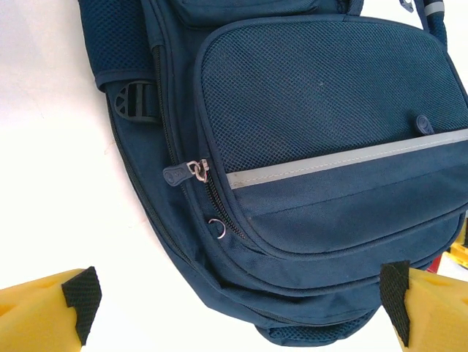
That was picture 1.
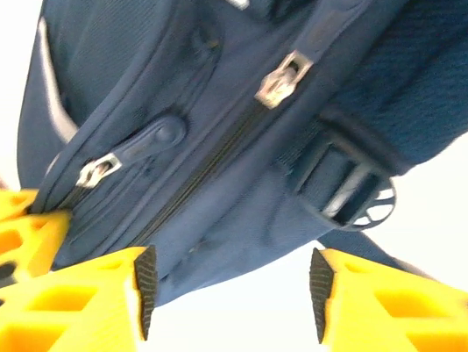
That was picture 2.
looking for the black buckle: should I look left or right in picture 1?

Left.

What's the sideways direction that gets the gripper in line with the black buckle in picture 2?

Right.

